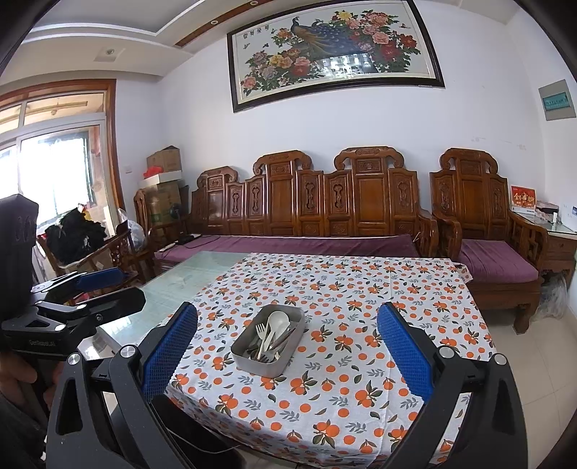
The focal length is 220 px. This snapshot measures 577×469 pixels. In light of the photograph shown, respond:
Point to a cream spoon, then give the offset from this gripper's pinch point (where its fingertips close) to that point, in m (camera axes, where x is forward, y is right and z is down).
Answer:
(277,321), offset (0.456, -0.030, 0.178)

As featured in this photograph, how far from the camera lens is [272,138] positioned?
5.693 feet

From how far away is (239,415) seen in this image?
33.1 centimetres

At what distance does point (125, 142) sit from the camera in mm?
1810

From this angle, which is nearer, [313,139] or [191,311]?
[191,311]

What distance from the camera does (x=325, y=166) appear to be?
1649 millimetres

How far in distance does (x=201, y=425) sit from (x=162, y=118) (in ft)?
9.911

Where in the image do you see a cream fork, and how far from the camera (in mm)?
[260,331], 558 mm

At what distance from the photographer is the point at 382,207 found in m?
1.470

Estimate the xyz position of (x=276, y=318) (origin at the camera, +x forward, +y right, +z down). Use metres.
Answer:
(0.593, -0.030, 0.208)

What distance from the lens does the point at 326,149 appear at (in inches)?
63.00

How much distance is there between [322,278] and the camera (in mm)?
832

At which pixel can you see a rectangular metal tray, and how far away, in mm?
(252, 364), 423 mm

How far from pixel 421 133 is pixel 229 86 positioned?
5.758 ft

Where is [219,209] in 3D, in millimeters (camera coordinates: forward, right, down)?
(2082, -667, -332)

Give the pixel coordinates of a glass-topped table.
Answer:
[188,278]

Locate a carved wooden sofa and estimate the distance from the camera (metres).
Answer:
(307, 209), 1.707 metres

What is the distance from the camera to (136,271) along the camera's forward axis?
1377 millimetres

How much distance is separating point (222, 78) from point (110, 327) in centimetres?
225.2

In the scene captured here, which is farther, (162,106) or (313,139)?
(162,106)

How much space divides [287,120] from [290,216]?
0.812 meters

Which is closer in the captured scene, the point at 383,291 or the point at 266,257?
the point at 383,291

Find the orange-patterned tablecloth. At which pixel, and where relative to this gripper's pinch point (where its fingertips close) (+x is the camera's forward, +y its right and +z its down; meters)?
[361, 289], offset (0.594, 0.251, 0.120)
